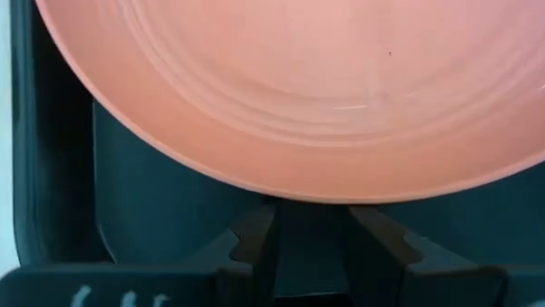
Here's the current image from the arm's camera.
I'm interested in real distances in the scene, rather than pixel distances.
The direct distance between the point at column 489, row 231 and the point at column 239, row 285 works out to 11.7 cm.
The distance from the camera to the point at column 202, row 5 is 12.7 cm.
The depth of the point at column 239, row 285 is 4.6 cm.
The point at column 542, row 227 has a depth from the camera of 11.3 cm.
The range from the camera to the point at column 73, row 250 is 12.9 cm.
